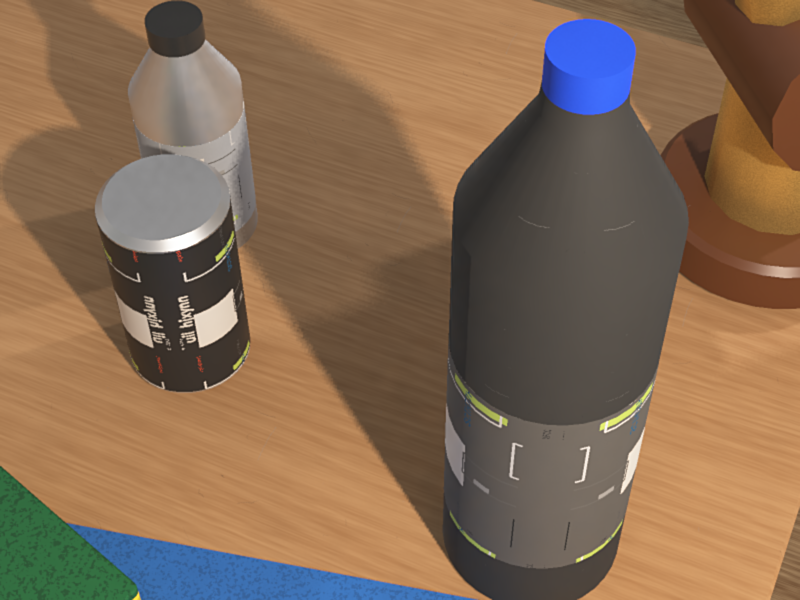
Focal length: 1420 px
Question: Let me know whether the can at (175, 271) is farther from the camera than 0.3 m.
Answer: yes

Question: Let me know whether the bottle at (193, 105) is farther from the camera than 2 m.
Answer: no

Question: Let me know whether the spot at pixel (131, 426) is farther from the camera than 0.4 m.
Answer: yes

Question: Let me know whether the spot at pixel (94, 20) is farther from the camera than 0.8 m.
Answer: yes

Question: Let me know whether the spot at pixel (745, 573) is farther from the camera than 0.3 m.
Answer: yes

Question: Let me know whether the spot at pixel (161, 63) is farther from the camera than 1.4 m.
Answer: no

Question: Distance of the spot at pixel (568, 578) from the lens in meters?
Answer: The spot at pixel (568, 578) sits about 0.665 m away.

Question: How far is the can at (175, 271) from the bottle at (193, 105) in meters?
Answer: My estimate is 0.105 m.

